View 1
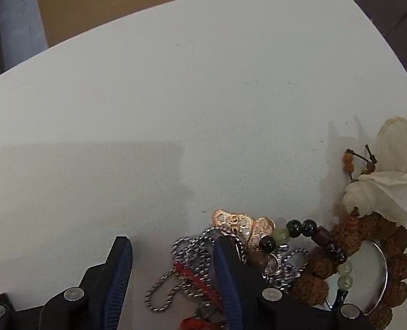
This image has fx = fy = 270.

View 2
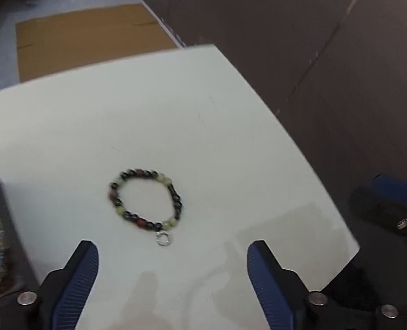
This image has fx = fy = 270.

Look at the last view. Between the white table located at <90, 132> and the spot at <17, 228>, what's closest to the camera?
Measured from the camera, the closer of the white table located at <90, 132> and the spot at <17, 228> is the spot at <17, 228>.
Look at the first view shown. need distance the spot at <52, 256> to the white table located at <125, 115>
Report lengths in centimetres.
The distance of the spot at <52, 256> from the white table located at <125, 115> is about 8.4 centimetres.
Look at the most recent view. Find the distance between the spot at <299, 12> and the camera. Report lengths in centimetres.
Seen from the camera, the spot at <299, 12> lies at a depth of 61.0 centimetres.
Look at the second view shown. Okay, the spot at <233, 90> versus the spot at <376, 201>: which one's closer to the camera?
Weighing the spot at <233, 90> against the spot at <376, 201> for camera distance, the nearer is the spot at <376, 201>.
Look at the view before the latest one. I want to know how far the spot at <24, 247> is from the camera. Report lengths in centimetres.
The camera sees the spot at <24, 247> at a depth of 11.2 centimetres.
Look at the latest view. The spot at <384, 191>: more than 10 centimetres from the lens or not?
Yes
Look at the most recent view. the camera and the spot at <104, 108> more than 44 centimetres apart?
No
